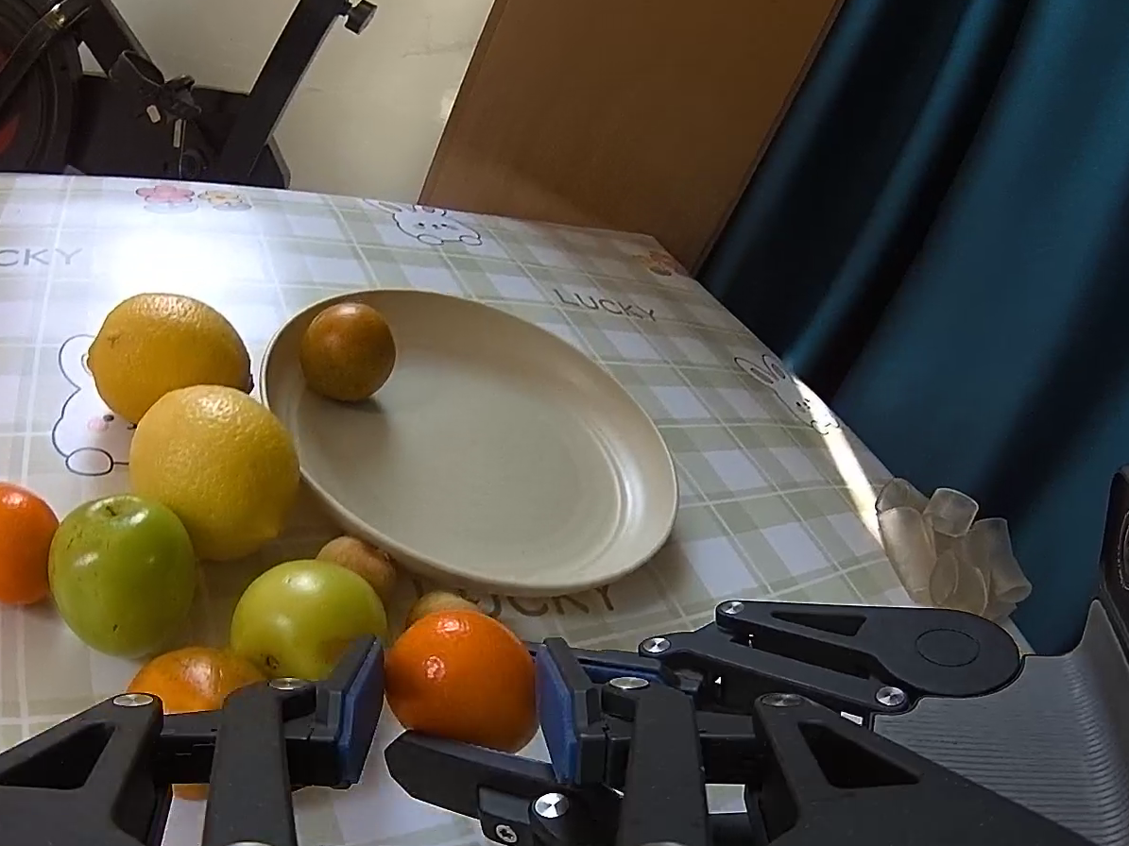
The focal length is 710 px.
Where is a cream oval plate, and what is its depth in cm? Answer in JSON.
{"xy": [504, 464], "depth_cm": 31.3}
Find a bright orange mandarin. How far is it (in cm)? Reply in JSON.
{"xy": [456, 672], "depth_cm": 13.5}
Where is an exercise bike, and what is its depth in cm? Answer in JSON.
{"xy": [21, 20], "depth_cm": 76.3}
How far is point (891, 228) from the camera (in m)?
0.523
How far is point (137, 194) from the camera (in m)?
0.400
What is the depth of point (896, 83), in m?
0.491
